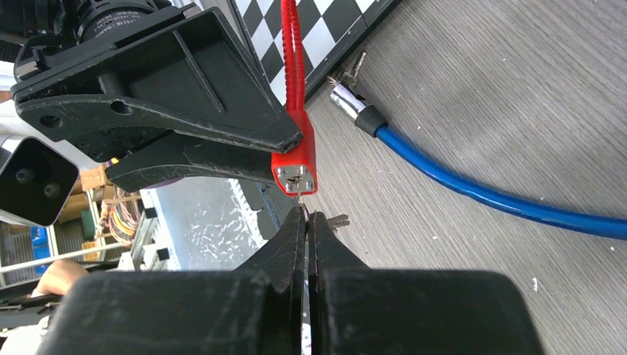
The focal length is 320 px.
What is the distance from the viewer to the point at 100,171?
2722 mm

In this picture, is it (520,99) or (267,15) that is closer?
(520,99)

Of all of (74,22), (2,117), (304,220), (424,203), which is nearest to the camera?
(304,220)

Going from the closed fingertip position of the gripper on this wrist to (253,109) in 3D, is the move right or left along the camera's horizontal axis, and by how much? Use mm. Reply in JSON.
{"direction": "left", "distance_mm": 25}

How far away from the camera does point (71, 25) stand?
0.197m

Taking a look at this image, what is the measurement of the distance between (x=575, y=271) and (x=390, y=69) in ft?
0.673

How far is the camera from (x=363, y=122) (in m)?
0.288

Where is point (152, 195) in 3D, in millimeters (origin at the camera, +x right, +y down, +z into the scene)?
(-418, 44, 818)

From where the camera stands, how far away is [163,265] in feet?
2.534

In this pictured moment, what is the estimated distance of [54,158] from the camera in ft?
0.609

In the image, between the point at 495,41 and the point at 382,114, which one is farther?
the point at 382,114

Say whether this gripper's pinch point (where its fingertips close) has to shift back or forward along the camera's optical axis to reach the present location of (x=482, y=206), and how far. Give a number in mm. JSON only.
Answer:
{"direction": "forward", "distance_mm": 93}

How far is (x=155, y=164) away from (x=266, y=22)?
0.260m

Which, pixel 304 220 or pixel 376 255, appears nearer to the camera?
pixel 304 220

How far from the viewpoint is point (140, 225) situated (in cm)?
85.3

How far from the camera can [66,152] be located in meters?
0.189

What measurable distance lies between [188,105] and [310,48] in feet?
0.697

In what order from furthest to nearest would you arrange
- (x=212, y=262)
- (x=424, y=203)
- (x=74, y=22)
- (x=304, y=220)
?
(x=212, y=262) > (x=424, y=203) > (x=74, y=22) > (x=304, y=220)

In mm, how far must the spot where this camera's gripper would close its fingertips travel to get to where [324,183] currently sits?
216

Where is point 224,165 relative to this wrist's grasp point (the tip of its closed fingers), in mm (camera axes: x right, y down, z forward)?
(-49, -24, 32)

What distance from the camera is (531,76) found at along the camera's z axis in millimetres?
211

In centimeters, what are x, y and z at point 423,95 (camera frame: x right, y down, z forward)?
(9.1, -6.9, 26.8)

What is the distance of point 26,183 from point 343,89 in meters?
0.241

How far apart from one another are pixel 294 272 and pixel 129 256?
3.495 ft

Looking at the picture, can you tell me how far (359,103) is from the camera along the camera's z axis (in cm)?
29.1

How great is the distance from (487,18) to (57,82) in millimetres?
262

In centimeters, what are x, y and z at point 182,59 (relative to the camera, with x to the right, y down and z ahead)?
(-6.7, -6.0, 16.0)
